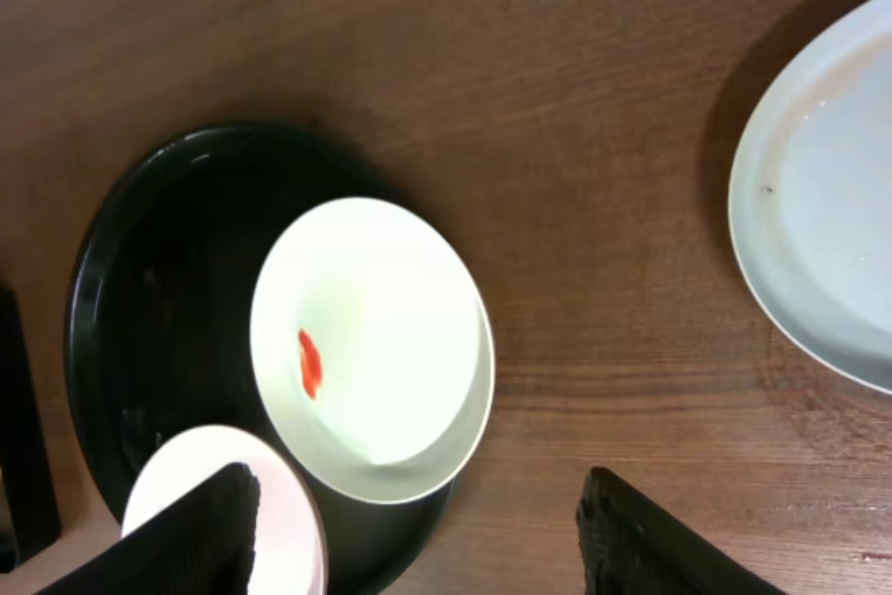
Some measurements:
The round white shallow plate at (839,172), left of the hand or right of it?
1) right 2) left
1
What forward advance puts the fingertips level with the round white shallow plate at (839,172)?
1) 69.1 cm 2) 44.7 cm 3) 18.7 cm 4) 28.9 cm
3
